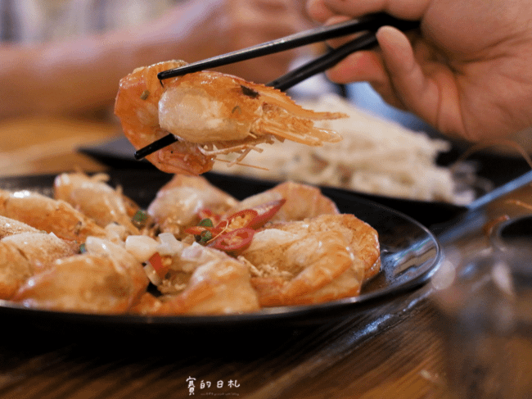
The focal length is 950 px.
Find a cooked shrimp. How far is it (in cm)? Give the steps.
Position in the image: (209, 116)
Edges: (114, 110), (344, 116)
Size in the image = √((344 − 114)² + (116 − 110)²) = 230 px
Real size ≈ 9.0 cm
Distance from the camera = focal length × real size ÷ size in the image = 950 × 9.0 ÷ 230 = 37.2 cm
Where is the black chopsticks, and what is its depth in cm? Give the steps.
Position in the image: (286, 45)
Edges: (134, 153), (417, 23)
Size in the image = √((417 − 134)² + (153 − 23)²) = 311 px
Real size ≈ 13.7 cm
Distance from the camera = focal length × real size ÷ size in the image = 950 × 13.7 ÷ 311 = 41.8 cm
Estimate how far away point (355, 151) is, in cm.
54.9
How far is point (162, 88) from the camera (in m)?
0.385
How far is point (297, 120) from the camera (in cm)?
37.6
